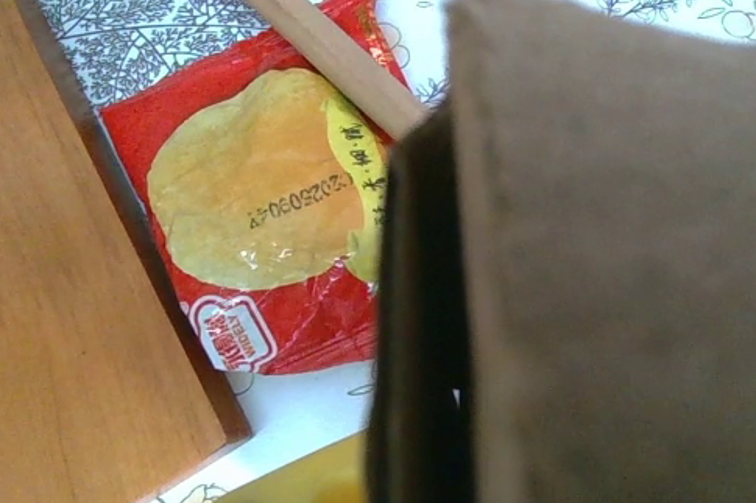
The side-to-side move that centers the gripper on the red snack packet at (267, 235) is 1.7 in to the left.
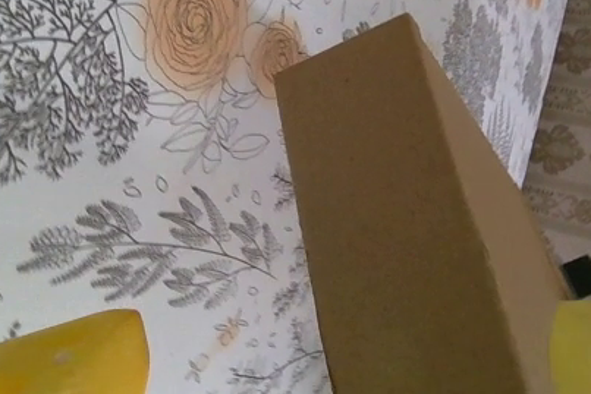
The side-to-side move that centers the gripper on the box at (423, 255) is 0.6 in to the right.
